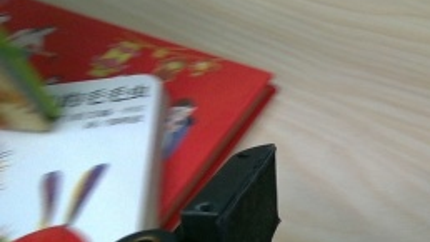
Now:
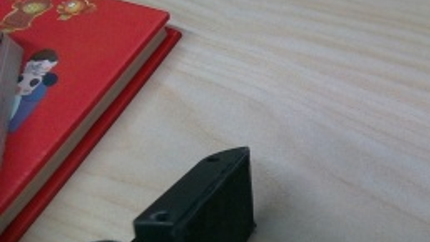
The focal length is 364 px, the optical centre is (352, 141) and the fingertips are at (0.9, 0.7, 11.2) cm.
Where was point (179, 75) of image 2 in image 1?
[277, 122]
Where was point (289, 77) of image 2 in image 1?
[362, 128]
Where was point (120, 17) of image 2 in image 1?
[237, 75]
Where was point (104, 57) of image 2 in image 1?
[227, 106]
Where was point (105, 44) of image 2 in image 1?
[228, 96]
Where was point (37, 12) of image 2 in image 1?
[177, 69]
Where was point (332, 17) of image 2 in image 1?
[395, 82]
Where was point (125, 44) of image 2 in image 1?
[242, 96]
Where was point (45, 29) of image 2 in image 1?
[184, 82]
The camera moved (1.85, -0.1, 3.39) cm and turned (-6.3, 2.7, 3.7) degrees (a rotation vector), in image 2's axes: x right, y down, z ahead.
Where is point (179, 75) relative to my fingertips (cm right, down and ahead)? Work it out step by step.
Match in image 1: (277, 122)
Lens distortion: small
With the camera's turn undone = (277, 122) rotated by (6.3, -2.7, -3.7) degrees = (256, 87)
Parallax in x = 256 - 179 = 77 px
Pixels from centre = 256 - 352 = -96 px
Depth = (focal length × move right - pixels from centre × move ahead) / parallax = (364 × 1.85 - (-96) × 3.39) / 77 = (673.4 - (-325.44)) / 77 = 998.84 / 77 = 13.0 cm
Right of the camera = (x - centre x) × depth / focal length = (179 - 352) × 13.0 / 364 = -6.2 cm
Down from the camera = (y - centre y) × depth / focal length = (75 - 141) × 13.0 / 364 = -2.4 cm
Offset = (right, down, depth) - fingertips = (-6.2, -2.4, 13.0) - (0.9, 0.7, 11.2) = (-7.1, -3.1, 1.8) cm
Between the fingers? no
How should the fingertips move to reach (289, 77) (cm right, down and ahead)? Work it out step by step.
Match in image 1: (362, 128)
Lens distortion: small
With the camera's turn undone = (362, 128) rotated by (6.3, -2.7, -3.7) degrees = (343, 88)
Parallax in x = 343 - 289 = 54 px
Pixels from centre = 343 - 352 = -9 px
Depth = (focal length × move right - pixels from centre × move ahead) / parallax = (364 × 1.85 - (-9) × 3.39) / 54 = (673.4 - (-30.51)) / 54 = 703.91 / 54 = 13.0 cm
Right of the camera = (x - centre x) × depth / focal length = (289 - 352) × 13.0 / 364 = -2.2 cm
Down from the camera = (y - centre y) × depth / focal length = (77 - 141) × 13.0 / 364 = -2.3 cm
Offset = (right, down, depth) - fingertips = (-2.2, -2.3, 13.0) - (0.9, 0.7, 11.2) = (-3.1, -3.0, 1.8) cm
Between the fingers? no
